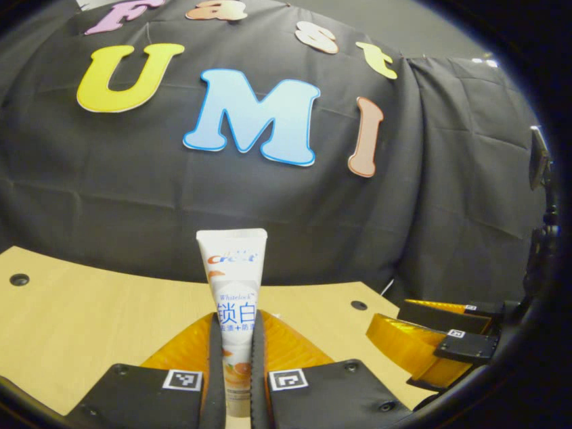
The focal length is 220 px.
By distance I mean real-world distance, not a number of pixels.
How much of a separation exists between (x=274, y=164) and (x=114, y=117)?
54.1 cm

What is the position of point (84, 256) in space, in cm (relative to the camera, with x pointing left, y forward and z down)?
(62.8, 45.6, 15.8)

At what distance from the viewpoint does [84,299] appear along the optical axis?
0.909 feet

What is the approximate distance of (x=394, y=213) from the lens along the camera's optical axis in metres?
0.909

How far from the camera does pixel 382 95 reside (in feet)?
2.714

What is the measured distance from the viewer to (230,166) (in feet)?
2.026

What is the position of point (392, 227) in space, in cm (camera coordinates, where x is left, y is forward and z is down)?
(-50.1, 91.7, 6.3)

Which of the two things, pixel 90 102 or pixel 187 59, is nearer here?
pixel 90 102

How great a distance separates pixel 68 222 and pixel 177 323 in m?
0.513

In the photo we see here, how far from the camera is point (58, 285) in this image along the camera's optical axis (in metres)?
0.261

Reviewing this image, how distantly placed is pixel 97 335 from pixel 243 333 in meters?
0.354

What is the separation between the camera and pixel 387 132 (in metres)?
0.848

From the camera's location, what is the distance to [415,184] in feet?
3.134

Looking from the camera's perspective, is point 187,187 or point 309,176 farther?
point 309,176

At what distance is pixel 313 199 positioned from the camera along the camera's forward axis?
0.736m

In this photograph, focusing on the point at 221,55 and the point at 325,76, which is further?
the point at 325,76

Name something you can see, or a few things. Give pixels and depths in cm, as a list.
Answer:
- wooden desktop [74, 318]: 21.0 cm
- white toothpaste tube [234, 304]: 11.0 cm

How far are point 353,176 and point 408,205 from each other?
397 millimetres
